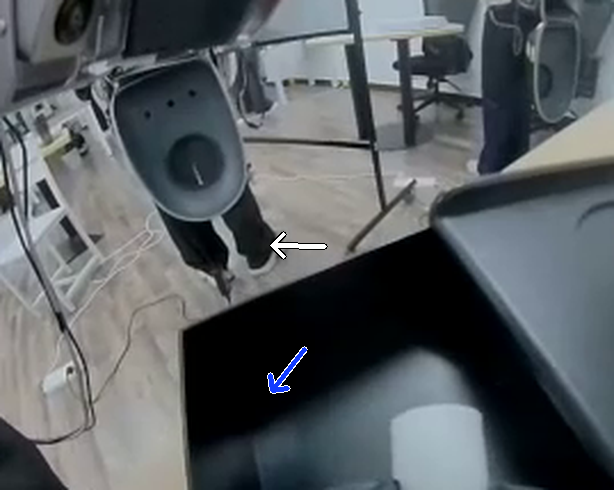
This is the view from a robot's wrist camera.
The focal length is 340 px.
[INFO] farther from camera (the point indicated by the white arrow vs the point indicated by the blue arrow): the point indicated by the white arrow
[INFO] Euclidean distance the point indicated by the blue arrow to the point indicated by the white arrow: 145.5 cm
